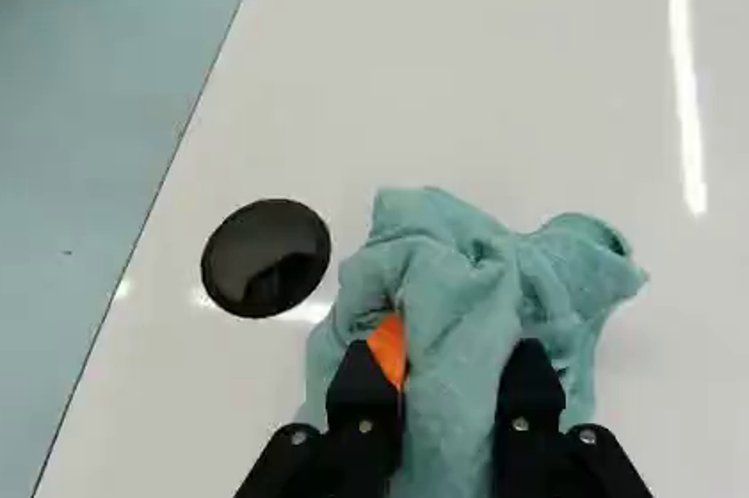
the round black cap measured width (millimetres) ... 90
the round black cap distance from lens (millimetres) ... 289
